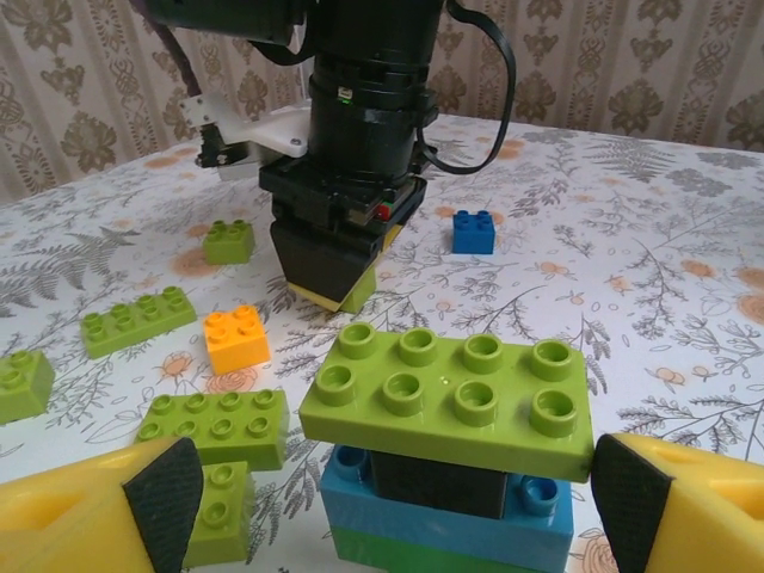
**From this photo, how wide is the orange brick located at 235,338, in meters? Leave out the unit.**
0.03

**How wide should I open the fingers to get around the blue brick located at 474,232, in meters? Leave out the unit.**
0.03

